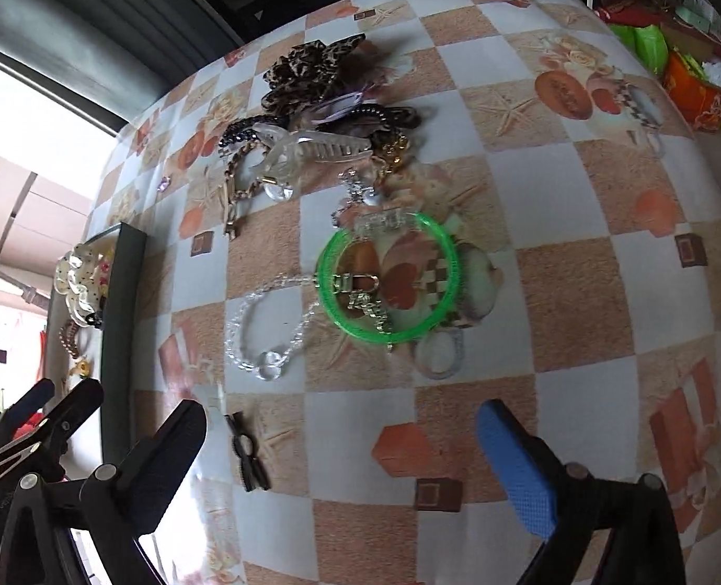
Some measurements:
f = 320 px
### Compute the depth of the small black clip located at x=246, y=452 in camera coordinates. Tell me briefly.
The distance from the camera to the small black clip located at x=246, y=452 is 18.2 cm.

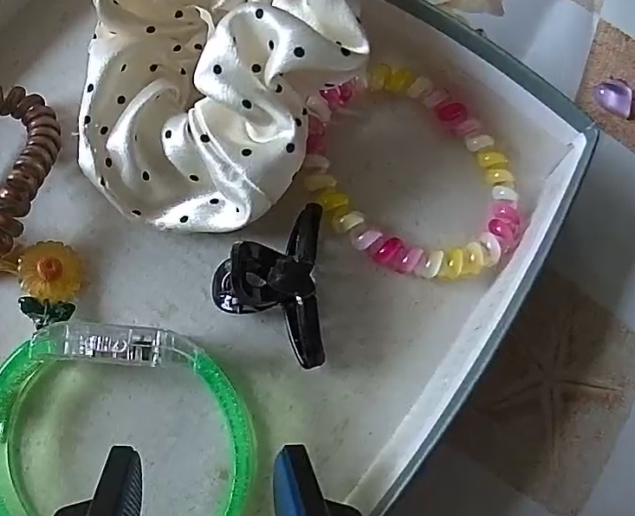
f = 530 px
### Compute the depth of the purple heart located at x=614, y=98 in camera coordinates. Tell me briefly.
The distance from the camera to the purple heart located at x=614, y=98 is 18.6 cm.

